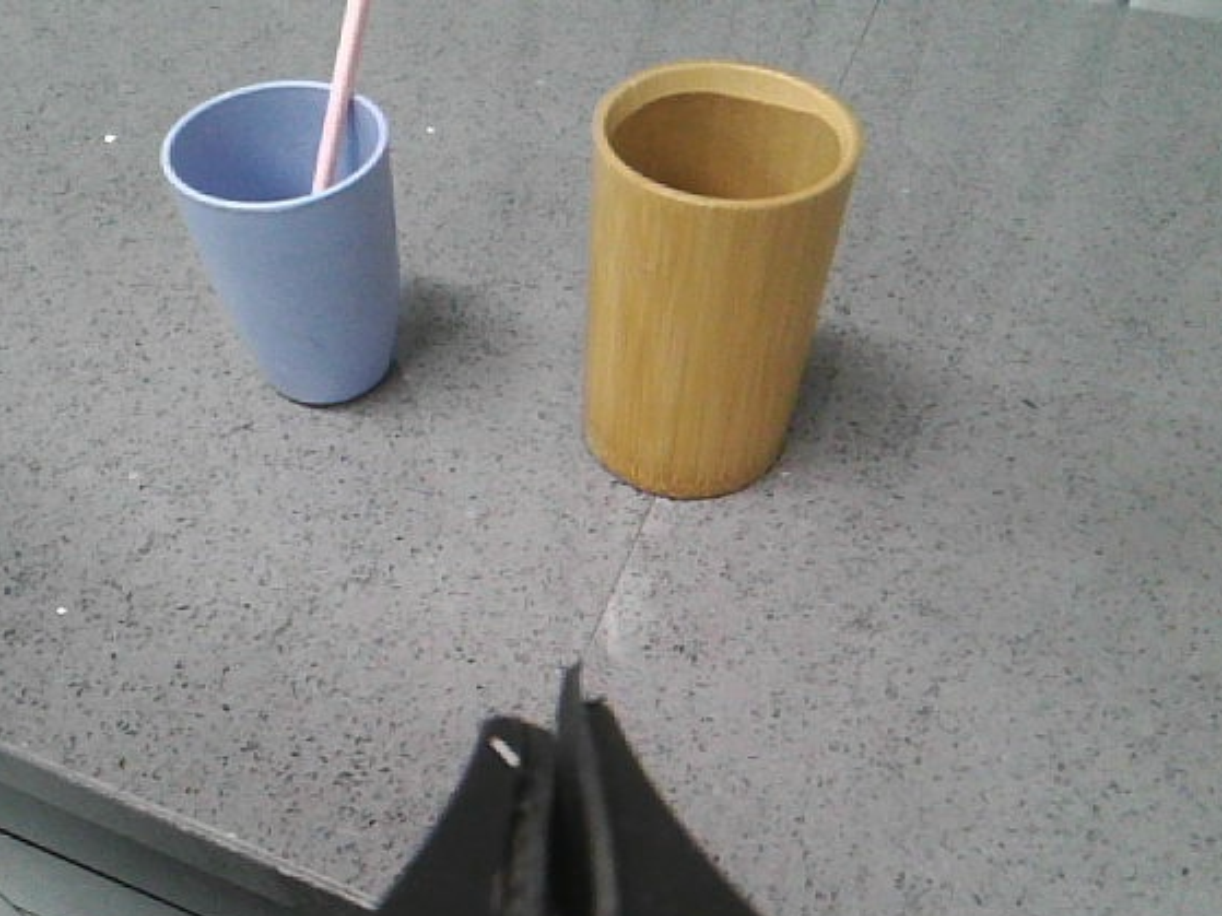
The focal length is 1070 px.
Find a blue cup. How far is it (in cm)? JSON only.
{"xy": [302, 263], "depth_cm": 37.2}
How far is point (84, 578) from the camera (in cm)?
38.9
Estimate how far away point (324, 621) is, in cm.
37.5
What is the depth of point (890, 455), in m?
0.419
